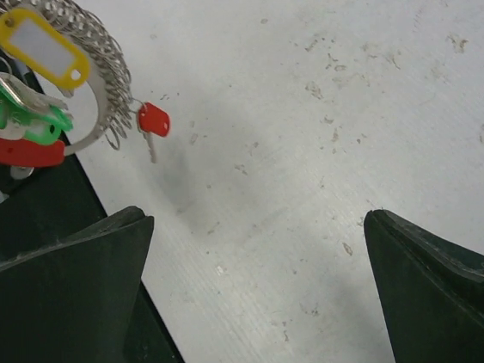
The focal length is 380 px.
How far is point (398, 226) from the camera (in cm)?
11.5
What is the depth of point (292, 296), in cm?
29.2
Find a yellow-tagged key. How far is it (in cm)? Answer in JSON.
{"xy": [24, 34], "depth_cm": 17.6}
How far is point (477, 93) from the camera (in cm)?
31.3
